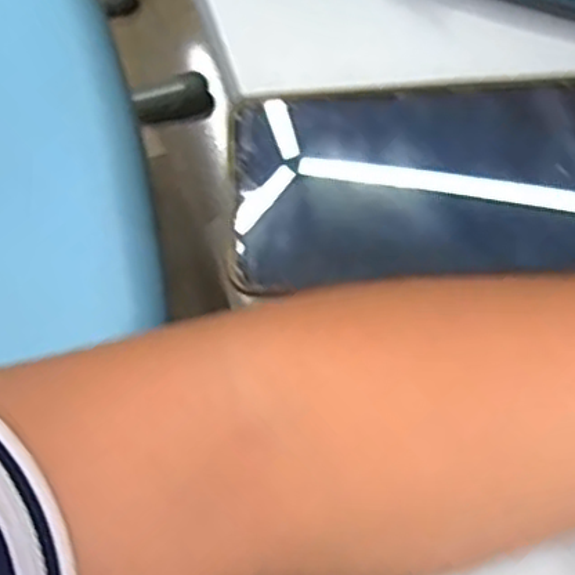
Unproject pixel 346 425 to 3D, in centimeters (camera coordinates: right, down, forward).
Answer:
(1.6, 3.8, 23.4)

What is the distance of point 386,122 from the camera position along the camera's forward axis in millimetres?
303

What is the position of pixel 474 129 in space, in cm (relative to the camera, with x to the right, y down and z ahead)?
(6.8, -5.8, 30.0)

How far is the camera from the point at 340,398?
235 mm

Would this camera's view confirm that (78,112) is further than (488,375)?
Yes

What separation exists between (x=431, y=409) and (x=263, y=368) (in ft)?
0.16

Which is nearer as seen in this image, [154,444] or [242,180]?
[154,444]

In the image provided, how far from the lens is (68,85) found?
0.63 m

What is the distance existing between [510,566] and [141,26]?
0.86 meters

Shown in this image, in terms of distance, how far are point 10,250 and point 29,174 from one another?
0.06m

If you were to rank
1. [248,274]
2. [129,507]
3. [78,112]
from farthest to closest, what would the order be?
[78,112] > [248,274] > [129,507]

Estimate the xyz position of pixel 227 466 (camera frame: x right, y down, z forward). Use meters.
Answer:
(-0.016, 0.048, 0.228)

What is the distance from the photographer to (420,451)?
0.766 feet

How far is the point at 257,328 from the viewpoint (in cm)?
24.6

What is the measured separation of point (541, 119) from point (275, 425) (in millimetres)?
151

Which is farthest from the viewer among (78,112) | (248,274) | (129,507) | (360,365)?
(78,112)

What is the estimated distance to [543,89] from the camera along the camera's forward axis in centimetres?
29.9

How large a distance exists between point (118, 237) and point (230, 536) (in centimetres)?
42.5

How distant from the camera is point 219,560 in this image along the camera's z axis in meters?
0.23

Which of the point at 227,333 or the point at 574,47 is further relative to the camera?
the point at 574,47

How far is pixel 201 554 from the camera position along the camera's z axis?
22.8 cm

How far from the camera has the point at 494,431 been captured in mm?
232

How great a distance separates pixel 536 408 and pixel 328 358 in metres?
0.06
